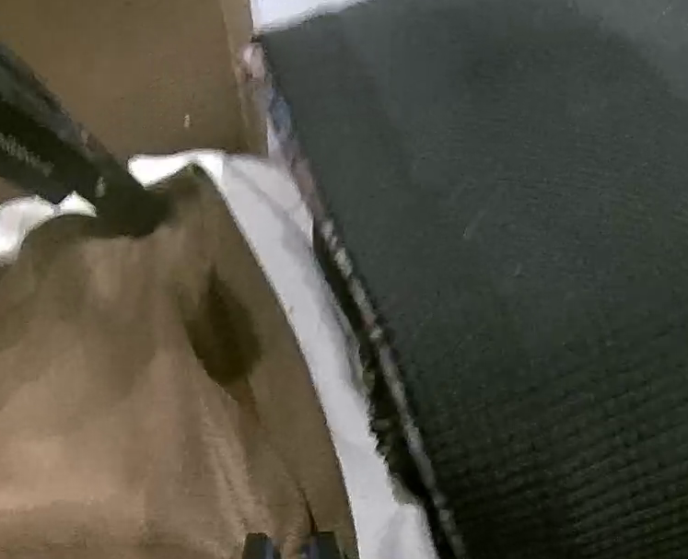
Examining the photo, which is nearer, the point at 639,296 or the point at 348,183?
the point at 639,296

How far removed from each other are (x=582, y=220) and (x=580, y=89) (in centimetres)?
4.3

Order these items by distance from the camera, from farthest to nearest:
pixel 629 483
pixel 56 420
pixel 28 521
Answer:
pixel 56 420 → pixel 28 521 → pixel 629 483

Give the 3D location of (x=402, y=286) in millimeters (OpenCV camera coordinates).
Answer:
(10, 1, 111)

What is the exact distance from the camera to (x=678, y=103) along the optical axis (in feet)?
0.453

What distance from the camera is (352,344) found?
0.699 feet

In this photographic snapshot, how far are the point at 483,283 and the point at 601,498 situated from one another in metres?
0.038

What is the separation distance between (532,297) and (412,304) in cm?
1.9

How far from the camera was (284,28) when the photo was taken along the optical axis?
0.567 feet

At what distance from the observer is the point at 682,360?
98mm

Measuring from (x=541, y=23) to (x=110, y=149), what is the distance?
219 millimetres

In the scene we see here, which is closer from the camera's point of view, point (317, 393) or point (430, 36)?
point (430, 36)

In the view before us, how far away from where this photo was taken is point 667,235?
0.359 ft

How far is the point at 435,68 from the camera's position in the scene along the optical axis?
15.1 cm

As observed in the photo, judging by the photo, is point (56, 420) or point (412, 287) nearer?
point (412, 287)

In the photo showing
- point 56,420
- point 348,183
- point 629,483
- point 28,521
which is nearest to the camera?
point 629,483

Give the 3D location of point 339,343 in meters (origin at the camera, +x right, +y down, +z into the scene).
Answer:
(-0.001, 0.020, 0.213)

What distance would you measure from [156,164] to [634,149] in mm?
225

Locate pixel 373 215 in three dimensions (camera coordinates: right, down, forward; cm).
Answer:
(0.5, -1.2, 12.3)

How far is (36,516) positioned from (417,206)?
0.127 metres

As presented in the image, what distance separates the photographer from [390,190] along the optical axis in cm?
12.6

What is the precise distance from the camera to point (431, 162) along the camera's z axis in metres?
0.129

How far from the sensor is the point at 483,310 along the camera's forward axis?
0.344 feet
